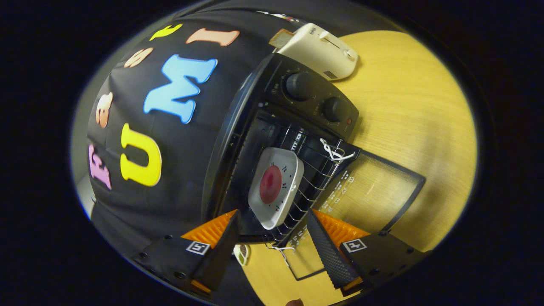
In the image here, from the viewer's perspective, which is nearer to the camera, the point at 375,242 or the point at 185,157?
the point at 375,242

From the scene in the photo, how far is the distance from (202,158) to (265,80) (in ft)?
1.834

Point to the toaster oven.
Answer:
(272,140)

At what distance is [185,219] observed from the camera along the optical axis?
0.593m

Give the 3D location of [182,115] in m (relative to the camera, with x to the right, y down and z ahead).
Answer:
(-0.406, -0.217, 0.484)

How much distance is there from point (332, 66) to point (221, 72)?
51.4 cm

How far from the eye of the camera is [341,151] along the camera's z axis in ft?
0.573

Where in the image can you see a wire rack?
[310,169]

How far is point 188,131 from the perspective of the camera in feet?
1.692

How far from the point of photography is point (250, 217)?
285 mm

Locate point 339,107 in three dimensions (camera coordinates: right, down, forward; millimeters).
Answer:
(82, -75, 153)

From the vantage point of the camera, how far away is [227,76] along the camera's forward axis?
0.499 m

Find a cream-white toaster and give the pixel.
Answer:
(318, 50)

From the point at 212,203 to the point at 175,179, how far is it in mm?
563

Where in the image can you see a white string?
(336,152)

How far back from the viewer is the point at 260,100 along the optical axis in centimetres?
12.9

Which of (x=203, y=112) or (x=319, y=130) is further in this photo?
(x=203, y=112)

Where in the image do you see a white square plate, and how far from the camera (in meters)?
(276, 187), 0.234 meters

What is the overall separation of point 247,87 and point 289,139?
176 mm

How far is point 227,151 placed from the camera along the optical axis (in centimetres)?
13.5

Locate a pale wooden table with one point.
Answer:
(408,110)

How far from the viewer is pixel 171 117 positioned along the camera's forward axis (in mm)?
464
